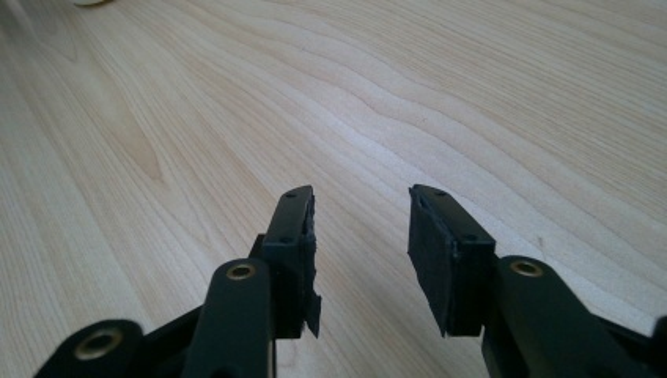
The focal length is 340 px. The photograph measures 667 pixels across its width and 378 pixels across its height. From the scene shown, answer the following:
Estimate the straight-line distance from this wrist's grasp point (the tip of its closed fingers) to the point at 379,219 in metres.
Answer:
0.042

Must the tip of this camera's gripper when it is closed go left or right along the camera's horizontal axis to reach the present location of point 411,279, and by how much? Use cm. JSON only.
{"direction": "right", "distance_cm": 2.3}

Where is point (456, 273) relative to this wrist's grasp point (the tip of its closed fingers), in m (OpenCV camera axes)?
(0.017, 0.009, -0.041)

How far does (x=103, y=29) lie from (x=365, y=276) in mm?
267

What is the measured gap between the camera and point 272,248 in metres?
0.073

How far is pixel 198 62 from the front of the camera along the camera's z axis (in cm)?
21.9

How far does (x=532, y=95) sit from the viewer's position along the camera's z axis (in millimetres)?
169

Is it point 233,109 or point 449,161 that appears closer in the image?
point 449,161

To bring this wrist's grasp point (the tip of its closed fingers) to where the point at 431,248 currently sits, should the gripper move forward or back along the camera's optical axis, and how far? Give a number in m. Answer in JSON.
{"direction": "back", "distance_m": 0.030}

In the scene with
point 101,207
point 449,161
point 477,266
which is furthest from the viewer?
point 101,207

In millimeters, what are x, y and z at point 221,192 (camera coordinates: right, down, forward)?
(-56, 1, 172)

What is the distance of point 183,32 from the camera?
0.236 metres

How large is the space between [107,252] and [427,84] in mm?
185

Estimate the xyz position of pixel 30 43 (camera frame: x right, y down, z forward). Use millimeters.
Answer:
(-231, -113, 261)

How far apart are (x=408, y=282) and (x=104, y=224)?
0.507 feet

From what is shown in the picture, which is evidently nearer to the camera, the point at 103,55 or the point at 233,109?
the point at 233,109

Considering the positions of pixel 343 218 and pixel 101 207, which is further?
pixel 101 207

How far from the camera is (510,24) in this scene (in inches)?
7.54

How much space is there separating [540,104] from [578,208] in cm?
5.5

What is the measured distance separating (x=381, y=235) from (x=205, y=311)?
10.0 cm

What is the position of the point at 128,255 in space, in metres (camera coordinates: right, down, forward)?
(-0.099, 0.032, 0.165)

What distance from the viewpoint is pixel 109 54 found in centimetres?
23.9

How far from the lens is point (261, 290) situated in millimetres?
65

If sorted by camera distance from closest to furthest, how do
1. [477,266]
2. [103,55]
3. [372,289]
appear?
[477,266], [372,289], [103,55]

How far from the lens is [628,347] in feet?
0.198

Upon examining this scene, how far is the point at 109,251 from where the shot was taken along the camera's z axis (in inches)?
6.61

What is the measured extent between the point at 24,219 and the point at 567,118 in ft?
0.938
